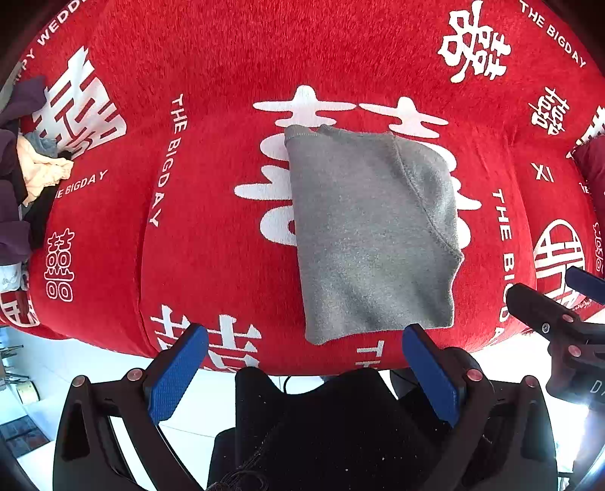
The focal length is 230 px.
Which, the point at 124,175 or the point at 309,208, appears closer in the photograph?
the point at 309,208

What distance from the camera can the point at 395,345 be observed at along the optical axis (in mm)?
322

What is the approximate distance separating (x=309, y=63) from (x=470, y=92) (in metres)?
0.352

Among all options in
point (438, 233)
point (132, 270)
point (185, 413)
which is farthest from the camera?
point (185, 413)

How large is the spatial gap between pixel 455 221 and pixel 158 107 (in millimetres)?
648

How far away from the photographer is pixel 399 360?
33.3 cm

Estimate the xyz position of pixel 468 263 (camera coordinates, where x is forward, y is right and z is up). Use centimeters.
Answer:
(31.1, 27.0, -1.0)

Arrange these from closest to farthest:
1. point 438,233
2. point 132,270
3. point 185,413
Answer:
1. point 438,233
2. point 132,270
3. point 185,413

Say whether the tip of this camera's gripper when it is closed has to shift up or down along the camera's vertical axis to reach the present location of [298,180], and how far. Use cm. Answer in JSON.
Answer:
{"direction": "up", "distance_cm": 13.4}

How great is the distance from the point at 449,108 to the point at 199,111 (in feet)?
1.812

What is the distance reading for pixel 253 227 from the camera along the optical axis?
1.121 feet

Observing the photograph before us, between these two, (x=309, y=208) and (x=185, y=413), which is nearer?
(x=309, y=208)

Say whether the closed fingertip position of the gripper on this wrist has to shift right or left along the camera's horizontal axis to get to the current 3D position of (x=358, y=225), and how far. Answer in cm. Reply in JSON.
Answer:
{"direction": "right", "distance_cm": 6.9}

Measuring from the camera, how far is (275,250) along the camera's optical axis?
0.333 metres

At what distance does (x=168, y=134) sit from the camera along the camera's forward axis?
0.407 m

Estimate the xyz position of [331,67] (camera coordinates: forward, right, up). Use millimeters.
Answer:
(334, 54, 360)

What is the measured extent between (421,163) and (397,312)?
0.204 metres

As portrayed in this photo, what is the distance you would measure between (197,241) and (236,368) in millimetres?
219

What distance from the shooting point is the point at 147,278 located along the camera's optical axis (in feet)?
1.151

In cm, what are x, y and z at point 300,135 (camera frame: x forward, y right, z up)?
(30.4, -0.3, 17.5)

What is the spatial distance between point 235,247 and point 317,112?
0.949 feet

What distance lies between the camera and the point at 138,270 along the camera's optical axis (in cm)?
36.0

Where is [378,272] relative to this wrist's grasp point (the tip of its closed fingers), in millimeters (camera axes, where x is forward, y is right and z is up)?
(144, 93, 16)

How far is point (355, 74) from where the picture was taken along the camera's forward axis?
342mm

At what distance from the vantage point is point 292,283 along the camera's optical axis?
32.2 centimetres

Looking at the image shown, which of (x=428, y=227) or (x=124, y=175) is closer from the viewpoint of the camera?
(x=428, y=227)

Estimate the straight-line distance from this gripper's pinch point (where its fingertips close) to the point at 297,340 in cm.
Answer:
20.9
